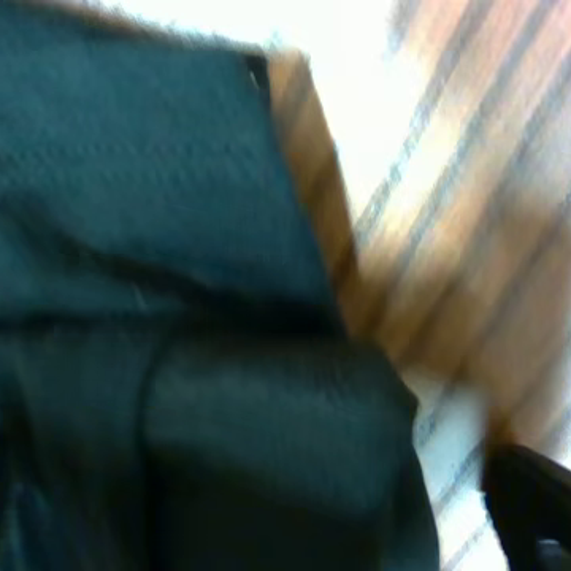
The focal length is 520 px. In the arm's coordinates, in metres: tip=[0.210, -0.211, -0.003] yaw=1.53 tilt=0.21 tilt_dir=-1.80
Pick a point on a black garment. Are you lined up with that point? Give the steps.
Black garment: pixel (37, 278)
Spot straight below the gripper: (251, 472)
Offset right in the image ≈ -0.034 m
Offset up in the image ≈ 0.038 m
Image right, in the arm's axes = (cos(yaw), sin(yaw)) = (cos(1.53), sin(1.53)) = (0.041, 0.999)
Image up, in the arm's axes = (-sin(yaw), cos(yaw)) = (-0.999, 0.041)
Move = offset right × image right + offset up × image up = -0.034 × (0.041, 0.999) + 0.038 × (-0.999, 0.041) = (-0.039, -0.032) m
Target = tip + move = (0.210, -0.211) + (-0.039, -0.032) = (0.171, -0.243) m
Distance to move = √((-0.039)² + (-0.032)²) = 0.050 m
Lined up (within 0.02 m)? 0.050 ≥ 0.02, so no
